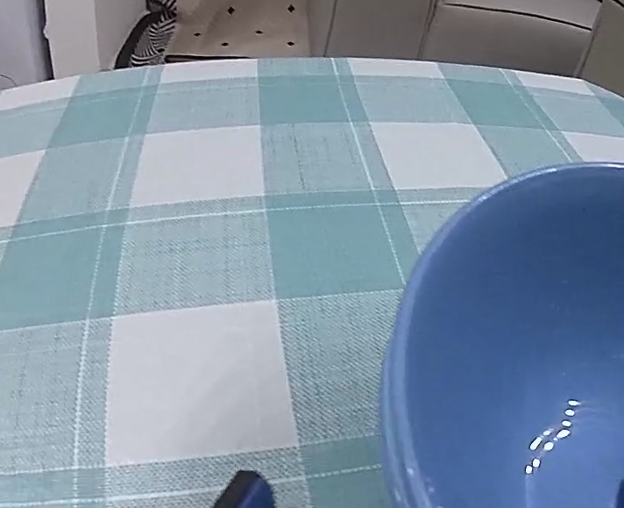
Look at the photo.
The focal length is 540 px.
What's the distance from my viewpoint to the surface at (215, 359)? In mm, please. Its depth is about 220 mm.
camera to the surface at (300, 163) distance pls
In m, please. It's about 0.321 m away.
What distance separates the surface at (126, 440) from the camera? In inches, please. Roughly 7.6 in.
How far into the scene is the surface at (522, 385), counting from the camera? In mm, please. Maybe 156 mm.
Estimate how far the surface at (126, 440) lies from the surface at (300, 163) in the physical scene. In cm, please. I'd say 19.0 cm.
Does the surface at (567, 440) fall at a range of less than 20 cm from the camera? yes
